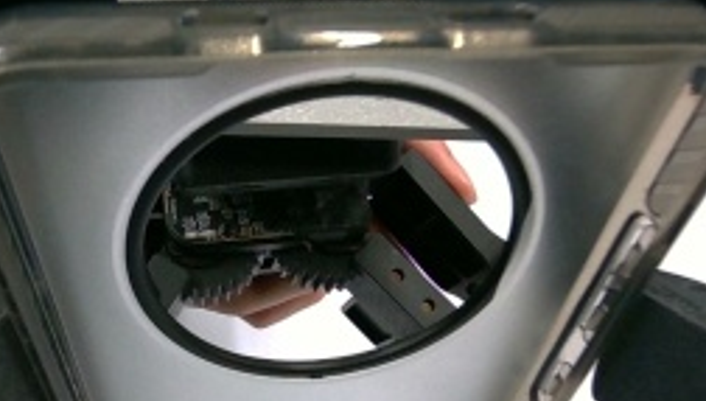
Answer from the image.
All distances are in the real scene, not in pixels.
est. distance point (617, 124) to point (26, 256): 7 cm
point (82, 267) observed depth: 7 cm
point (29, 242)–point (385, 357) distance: 5 cm
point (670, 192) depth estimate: 7 cm
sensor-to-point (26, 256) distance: 6 cm
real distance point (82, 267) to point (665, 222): 7 cm
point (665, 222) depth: 8 cm
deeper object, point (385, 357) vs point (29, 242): point (385, 357)
